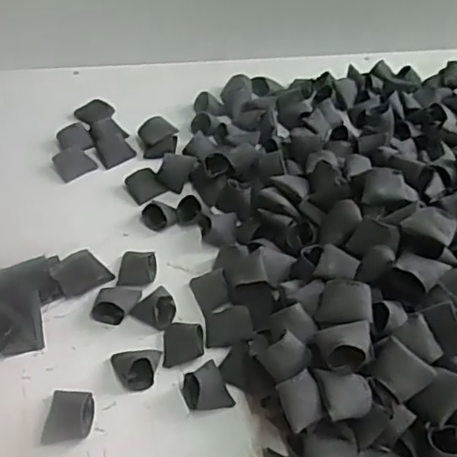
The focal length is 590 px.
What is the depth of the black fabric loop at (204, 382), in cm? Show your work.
Edge pixels: (207, 361), (230, 407)
Physical span ≈ 4.4 cm
Span in the image = sqrt((230 - 207)^2 + (407 - 361)^2) = 51 px
Depth = focal length * physical span / span in the image = 590 * 4.4 / 51 = 50.9 cm
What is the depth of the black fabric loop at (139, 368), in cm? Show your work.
Edge pixels: (110, 360), (160, 360)
Physical span ≈ 4.3 cm
Span in the image = 160 - 110 = 50 px
Depth = focal length * physical span / span in the image = 590 * 4.3 / 50 = 50.7 cm
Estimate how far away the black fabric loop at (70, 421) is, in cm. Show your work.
Edge pixels: (45, 419), (93, 419)
Physical span ≈ 3.9 cm
Span in the image = 93 - 45 = 48 px
Depth = focal length * physical span / span in the image = 590 * 3.9 / 48 = 47.9 cm
